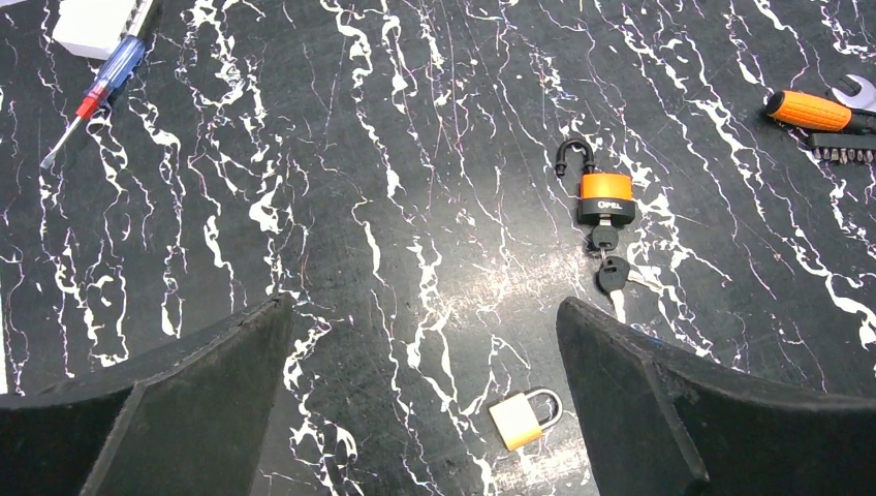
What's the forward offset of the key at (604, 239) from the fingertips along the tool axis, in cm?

It's 17.4cm.

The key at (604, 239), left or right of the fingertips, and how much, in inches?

Looks like 6.1in right.

